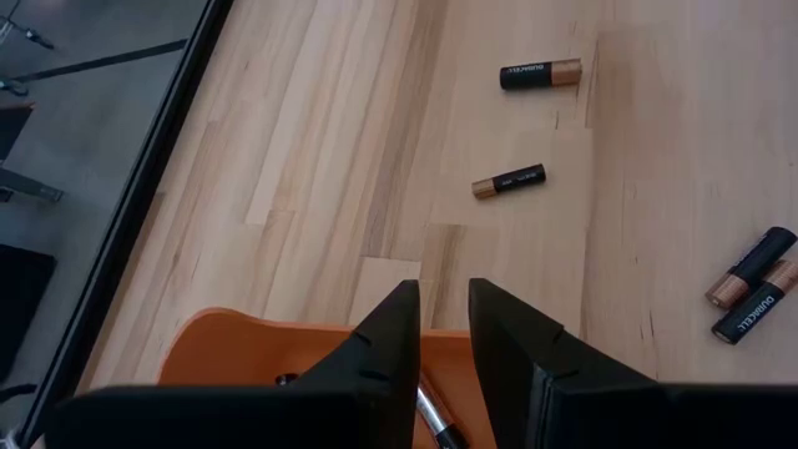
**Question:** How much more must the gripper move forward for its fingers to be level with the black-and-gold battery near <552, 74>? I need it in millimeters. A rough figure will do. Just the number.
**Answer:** 170

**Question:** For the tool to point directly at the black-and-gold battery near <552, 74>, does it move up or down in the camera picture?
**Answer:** up

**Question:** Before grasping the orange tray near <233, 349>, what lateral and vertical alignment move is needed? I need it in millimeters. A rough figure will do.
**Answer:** 103 to the left, then 83 down

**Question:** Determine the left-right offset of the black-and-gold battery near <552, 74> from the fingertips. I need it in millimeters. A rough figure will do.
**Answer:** 83 to the right

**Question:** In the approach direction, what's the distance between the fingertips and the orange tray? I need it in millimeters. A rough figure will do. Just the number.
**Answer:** 88

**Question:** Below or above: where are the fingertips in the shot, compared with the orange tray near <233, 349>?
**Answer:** above

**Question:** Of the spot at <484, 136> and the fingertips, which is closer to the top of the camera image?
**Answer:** the spot at <484, 136>

